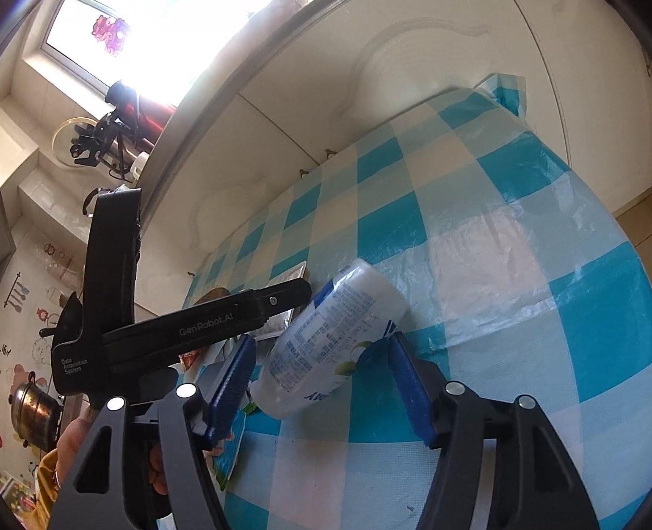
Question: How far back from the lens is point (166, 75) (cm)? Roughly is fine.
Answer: 64 cm.

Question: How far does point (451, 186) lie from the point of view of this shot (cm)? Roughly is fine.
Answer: 16 cm.

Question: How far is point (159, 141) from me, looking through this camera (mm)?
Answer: 307 mm.

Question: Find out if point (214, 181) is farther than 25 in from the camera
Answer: No.

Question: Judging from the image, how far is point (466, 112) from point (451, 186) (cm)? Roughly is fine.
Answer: 11 cm.

